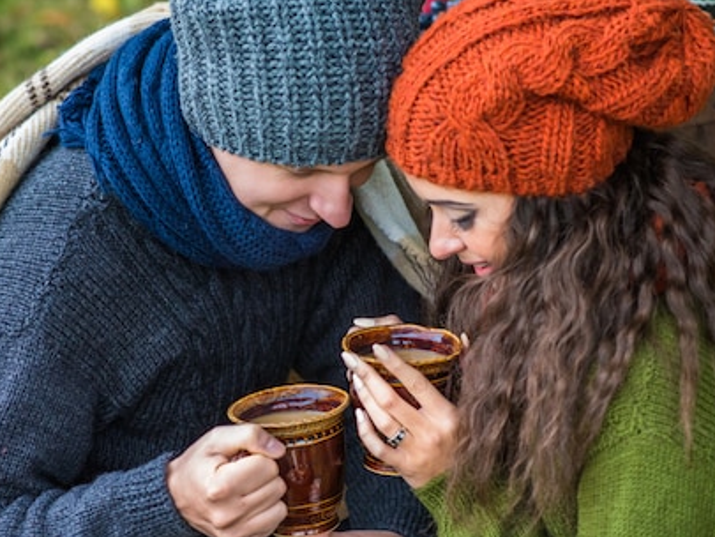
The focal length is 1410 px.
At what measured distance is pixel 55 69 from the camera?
2.40 metres

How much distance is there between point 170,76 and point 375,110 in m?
0.34

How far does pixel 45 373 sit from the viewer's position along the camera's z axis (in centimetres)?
212

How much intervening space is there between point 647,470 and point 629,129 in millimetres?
470

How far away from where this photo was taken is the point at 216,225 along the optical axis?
216 centimetres

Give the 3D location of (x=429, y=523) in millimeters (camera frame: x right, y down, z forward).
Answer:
(128, 452, 2489)

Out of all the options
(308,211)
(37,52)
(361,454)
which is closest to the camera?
(308,211)

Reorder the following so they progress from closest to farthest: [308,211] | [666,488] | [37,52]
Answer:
[666,488] < [308,211] < [37,52]

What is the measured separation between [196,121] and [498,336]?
0.55 metres

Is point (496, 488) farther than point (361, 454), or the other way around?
point (361, 454)

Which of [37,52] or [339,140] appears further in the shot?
[37,52]

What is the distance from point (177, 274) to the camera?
229 centimetres

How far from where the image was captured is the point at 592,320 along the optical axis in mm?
1877

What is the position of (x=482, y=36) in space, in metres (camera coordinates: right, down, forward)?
(0.17, -0.31, 1.88)

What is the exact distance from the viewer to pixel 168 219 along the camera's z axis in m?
2.17

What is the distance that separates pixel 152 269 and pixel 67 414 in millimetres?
272

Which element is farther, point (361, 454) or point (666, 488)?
point (361, 454)

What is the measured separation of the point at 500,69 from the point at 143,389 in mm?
828

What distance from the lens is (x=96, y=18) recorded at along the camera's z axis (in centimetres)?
789

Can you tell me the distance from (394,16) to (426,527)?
93cm

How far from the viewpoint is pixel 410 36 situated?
2.09m

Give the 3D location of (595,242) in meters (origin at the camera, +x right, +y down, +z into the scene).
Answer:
(0.32, -0.03, 1.92)

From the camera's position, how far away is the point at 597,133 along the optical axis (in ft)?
6.16
